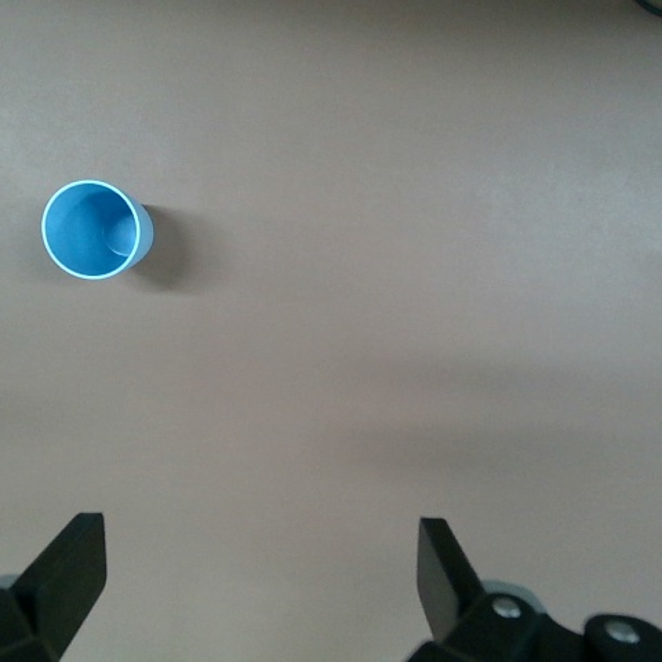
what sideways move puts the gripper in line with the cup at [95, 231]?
7.3 in to the left, more or less.

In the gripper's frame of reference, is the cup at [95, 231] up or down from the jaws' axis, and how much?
It's 4.6 in up.

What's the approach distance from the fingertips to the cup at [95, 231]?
Still 14.6 in.

